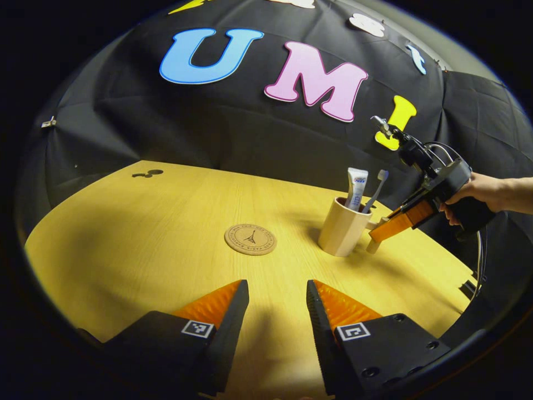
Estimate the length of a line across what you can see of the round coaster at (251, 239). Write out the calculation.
Actual span ≈ 9.0 cm
Opposite edges: (225, 233), (275, 245)
Apparent span = √((275 - 225)² + (245 - 233)²) = 51 px
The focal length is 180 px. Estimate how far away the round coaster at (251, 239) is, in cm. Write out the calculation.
Depth = focal length × actual span / apparent span = 180 × 9.0 / 51 = 31.8 cm
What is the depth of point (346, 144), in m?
0.631
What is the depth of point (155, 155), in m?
0.525
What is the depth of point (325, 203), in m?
0.602
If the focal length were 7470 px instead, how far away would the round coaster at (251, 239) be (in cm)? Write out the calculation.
Depth = focal length × actual span / apparent span = 7470 × 9.0 / 51 = 1318.2 cm
